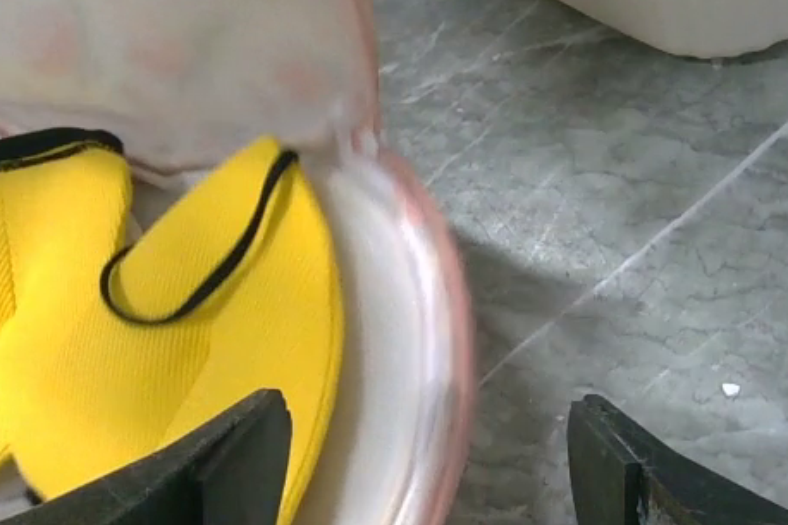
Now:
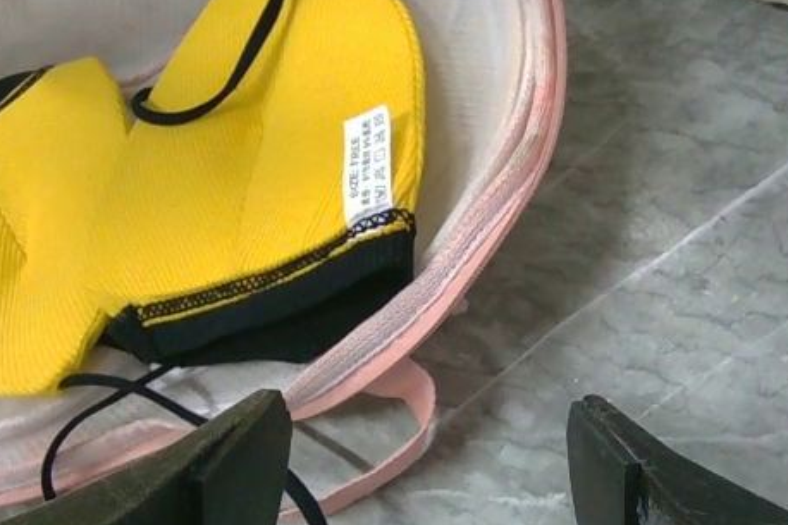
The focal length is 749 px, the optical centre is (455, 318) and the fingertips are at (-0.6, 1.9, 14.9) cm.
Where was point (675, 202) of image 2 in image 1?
[610, 234]
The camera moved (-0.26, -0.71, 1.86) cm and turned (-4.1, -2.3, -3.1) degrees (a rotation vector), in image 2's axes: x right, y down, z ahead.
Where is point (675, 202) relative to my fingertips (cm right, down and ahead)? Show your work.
In image 1: (610, 234)
Lens distortion: small
Without the rotation = (610, 234) rotated by (4.1, 2.3, 3.1) degrees = (649, 188)
Parallax in x = 649 - 675 = -26 px
Pixels from centre = 649 - 455 = 194 px
Depth = (focal length * move right - pixels from centre * move ahead) / parallax = (749 * (-0.26) - 194 * 1.86) / (-26) = (-194.74 - 360.84) / (-26) = -555.58 / (-26) = 21.4 cm
Right of the camera = (x - centre x) * depth / focal length = (675 - 455) * 21.4 / 749 = 6.3 cm
Down from the camera = (y - centre y) * depth / focal length = (202 - 318) * 21.4 / 749 = -3.3 cm
From the fingertips = (right, down, depth) - fingertips = (6.3, -3.3, 21.4) - (-0.6, 1.9, 14.9) = (6.9, -5.2, 6.5) cm
Between the fingers? no
